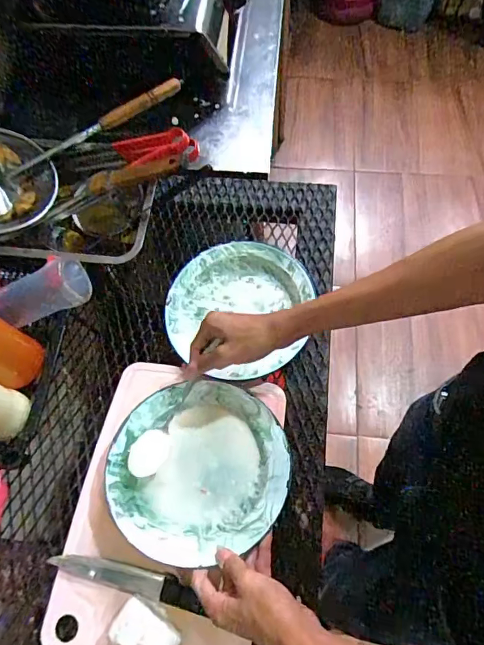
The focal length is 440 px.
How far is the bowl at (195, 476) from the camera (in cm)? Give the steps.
Edges: (201, 378), (201, 568)
Actual size ≈ 22.7 cm
Apparent size = 568 − 378 = 190 px
Distance = focal length × actual size / apparent size = 440 × 22.7 / 190 = 52.6 cm
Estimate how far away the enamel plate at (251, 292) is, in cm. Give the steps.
Edges: (166, 297), (315, 297)
Actual size ≈ 21.6 cm
Apparent size = 315 − 166 = 149 px
Distance = focal length × actual size / apparent size = 440 × 21.6 / 149 = 63.8 cm
